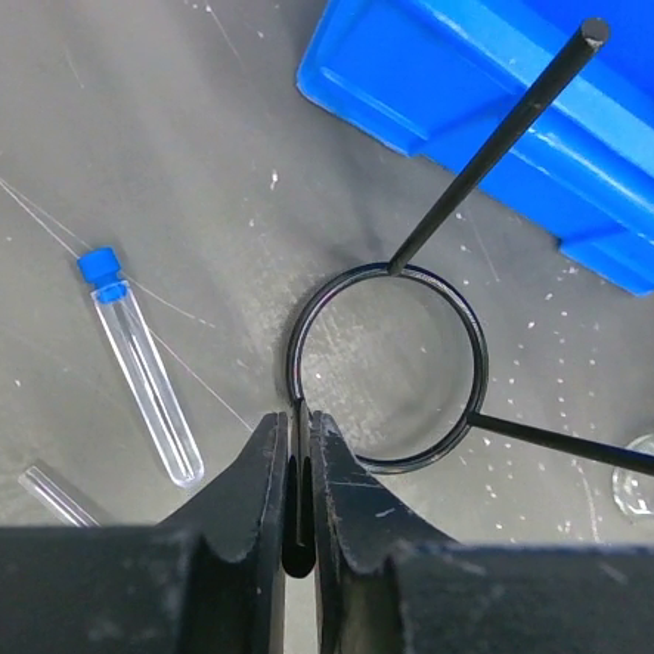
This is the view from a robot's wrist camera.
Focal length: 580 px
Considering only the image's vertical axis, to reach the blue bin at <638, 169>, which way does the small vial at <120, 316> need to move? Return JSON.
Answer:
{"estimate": "up"}
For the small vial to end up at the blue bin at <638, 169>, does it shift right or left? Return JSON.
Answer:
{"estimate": "right"}
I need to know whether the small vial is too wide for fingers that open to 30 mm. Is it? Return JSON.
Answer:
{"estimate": false}
